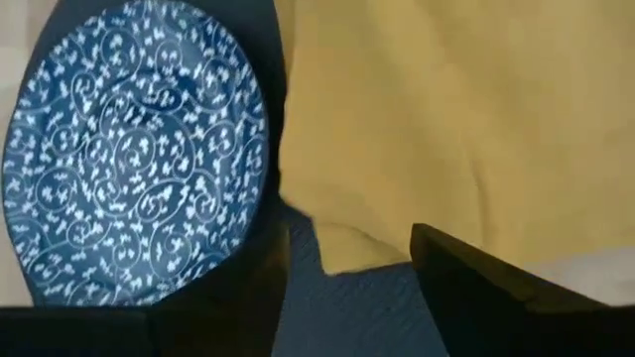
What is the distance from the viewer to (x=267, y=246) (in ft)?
0.275

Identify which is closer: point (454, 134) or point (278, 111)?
point (454, 134)

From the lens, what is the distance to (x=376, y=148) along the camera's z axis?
0.178 meters

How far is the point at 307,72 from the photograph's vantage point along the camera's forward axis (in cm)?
19.2

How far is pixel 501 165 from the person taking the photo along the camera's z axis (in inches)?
6.29

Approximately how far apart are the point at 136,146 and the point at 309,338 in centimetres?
17.0

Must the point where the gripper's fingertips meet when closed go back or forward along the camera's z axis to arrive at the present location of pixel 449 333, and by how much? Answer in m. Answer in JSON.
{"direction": "back", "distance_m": 0.028}

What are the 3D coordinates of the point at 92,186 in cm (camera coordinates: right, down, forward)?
(-16.2, 0.6, 22.8)

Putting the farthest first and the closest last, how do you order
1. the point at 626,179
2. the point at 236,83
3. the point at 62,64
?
the point at 62,64 → the point at 236,83 → the point at 626,179

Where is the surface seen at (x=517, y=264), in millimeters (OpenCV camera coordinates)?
(97, 42, 154)

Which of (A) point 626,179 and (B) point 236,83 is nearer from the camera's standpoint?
(A) point 626,179

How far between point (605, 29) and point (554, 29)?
0.022 m

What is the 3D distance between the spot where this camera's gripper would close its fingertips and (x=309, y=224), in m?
0.080

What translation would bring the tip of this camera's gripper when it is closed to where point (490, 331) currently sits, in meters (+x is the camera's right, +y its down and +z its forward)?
(0.025, 0.013, -0.044)

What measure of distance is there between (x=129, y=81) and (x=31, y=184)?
0.107 m

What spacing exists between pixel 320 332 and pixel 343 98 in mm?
133

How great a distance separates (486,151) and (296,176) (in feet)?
0.334

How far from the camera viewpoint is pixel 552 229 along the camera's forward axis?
5.94 inches

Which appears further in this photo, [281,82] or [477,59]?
[281,82]

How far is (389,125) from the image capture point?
6.97 inches

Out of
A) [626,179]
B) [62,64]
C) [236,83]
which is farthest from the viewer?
[62,64]

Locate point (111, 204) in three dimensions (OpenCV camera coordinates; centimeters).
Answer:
(-14.4, 1.8, 22.1)

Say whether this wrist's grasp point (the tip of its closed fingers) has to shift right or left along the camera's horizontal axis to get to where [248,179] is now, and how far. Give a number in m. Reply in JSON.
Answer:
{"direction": "left", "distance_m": 0.051}

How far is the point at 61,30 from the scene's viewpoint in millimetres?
257

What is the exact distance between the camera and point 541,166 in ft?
0.510

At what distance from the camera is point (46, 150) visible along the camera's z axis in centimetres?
23.6

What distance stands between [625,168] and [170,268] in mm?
250
